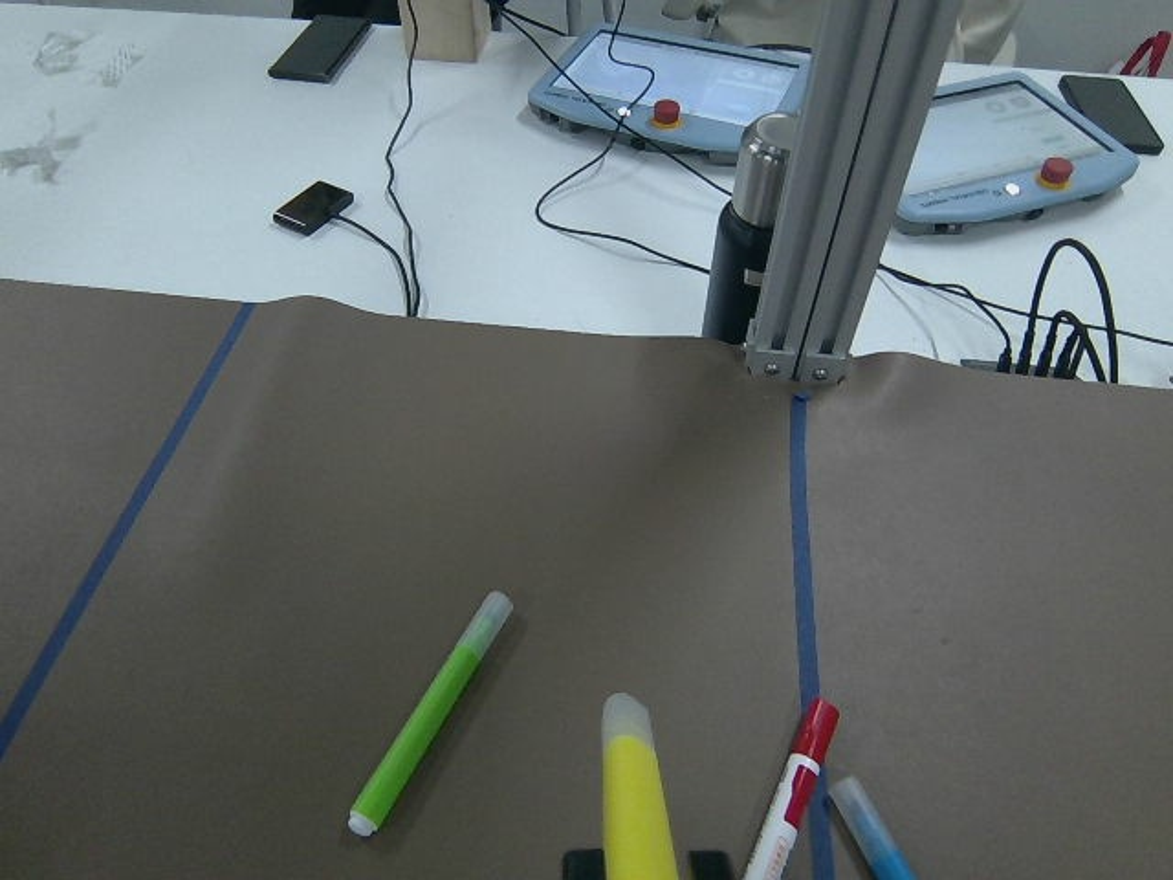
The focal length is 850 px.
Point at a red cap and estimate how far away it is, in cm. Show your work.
Location: (820, 719)
Edge pixels: (806, 756), (828, 702)
Size in pixels = √((828 - 806)² + (756 - 702)²) = 58 px
True size ≈ 3.0 cm
Depth = focal length · true size / size in pixels = 850 · 3.0 / 58 = 44.0 cm
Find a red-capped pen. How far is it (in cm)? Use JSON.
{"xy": [800, 778], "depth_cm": 40.1}
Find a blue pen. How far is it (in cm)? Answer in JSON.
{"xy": [869, 825], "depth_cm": 38.7}
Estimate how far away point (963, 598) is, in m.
0.476
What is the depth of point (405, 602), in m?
0.471
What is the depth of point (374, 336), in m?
0.609
